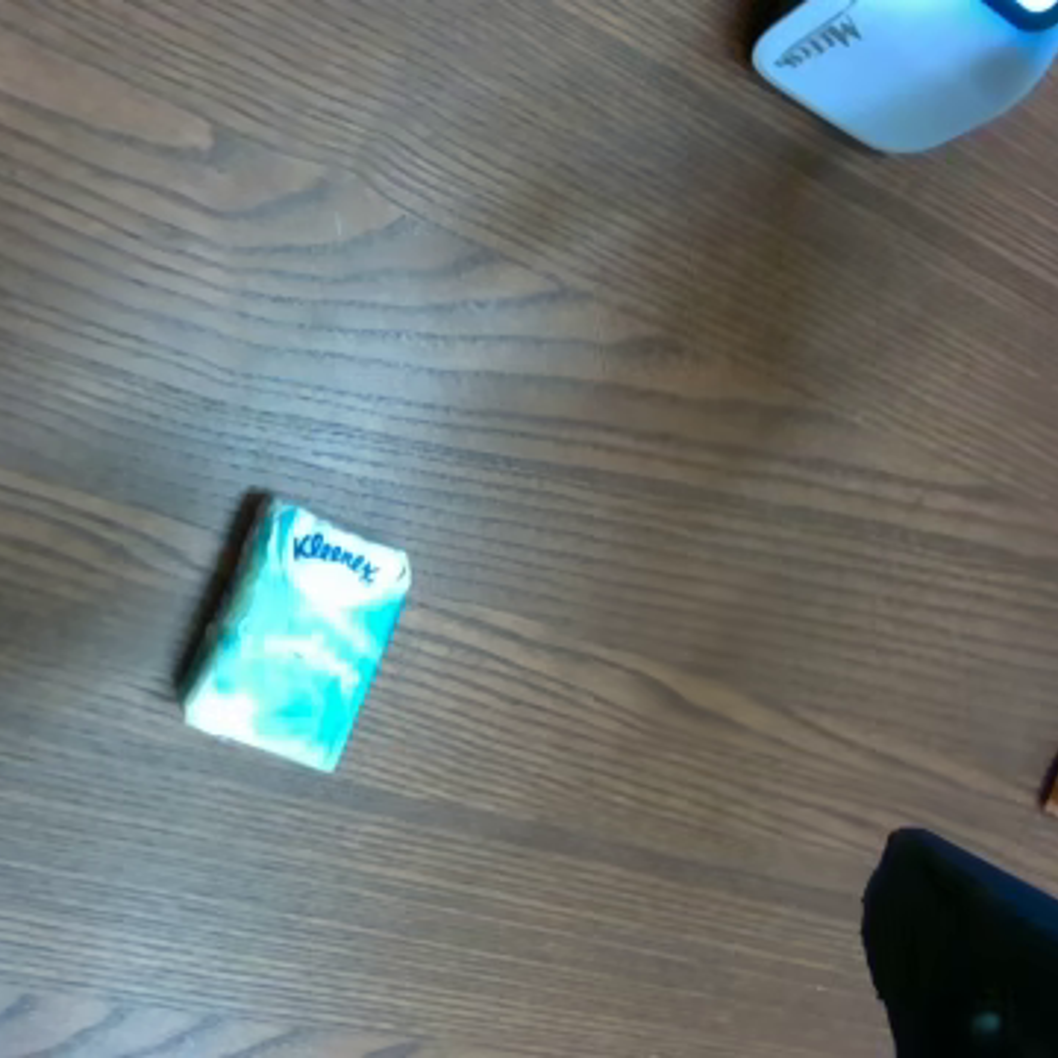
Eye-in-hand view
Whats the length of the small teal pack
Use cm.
7.2

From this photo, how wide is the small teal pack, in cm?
5.1

